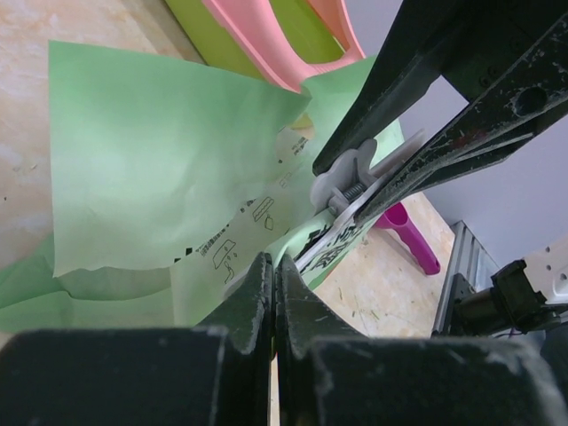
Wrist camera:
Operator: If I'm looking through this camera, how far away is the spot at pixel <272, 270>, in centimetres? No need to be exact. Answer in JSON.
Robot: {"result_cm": 12}
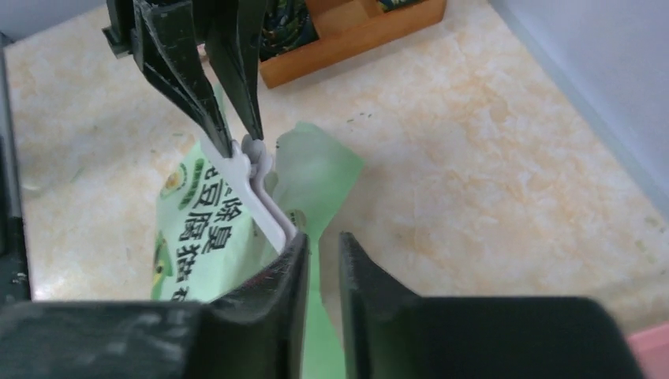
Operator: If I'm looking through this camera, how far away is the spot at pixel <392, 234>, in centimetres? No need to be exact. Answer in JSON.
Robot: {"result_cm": 39}
